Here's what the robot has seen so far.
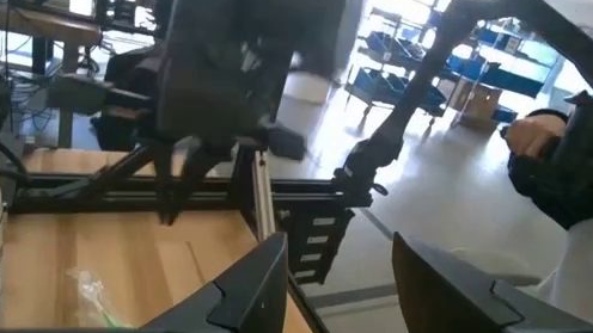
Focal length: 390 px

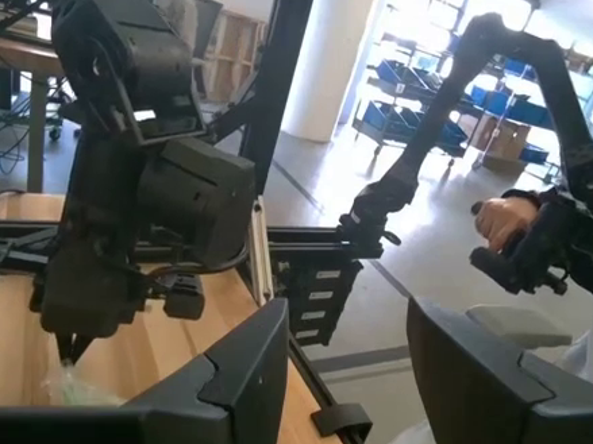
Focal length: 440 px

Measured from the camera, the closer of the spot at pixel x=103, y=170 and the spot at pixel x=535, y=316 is the spot at pixel x=103, y=170.
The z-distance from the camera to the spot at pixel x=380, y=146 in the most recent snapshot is 4.8m.
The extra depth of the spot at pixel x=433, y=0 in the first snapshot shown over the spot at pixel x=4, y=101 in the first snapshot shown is 4.3m.
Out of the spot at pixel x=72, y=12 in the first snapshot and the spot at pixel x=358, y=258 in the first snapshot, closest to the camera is the spot at pixel x=72, y=12 in the first snapshot.
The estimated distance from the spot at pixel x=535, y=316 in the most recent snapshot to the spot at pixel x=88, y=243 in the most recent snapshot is 0.9m.
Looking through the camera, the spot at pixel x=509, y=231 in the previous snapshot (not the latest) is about 3.1m away.
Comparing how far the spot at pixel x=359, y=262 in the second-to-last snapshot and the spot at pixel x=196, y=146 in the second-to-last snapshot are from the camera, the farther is the spot at pixel x=359, y=262 in the second-to-last snapshot.
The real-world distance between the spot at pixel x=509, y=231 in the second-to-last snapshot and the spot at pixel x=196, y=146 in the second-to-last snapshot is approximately 3.4m.
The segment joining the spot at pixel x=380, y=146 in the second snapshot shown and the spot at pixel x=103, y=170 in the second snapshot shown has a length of 4.7m.
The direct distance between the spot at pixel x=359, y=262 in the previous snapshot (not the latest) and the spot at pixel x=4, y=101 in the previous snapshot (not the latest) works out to 1.9m.
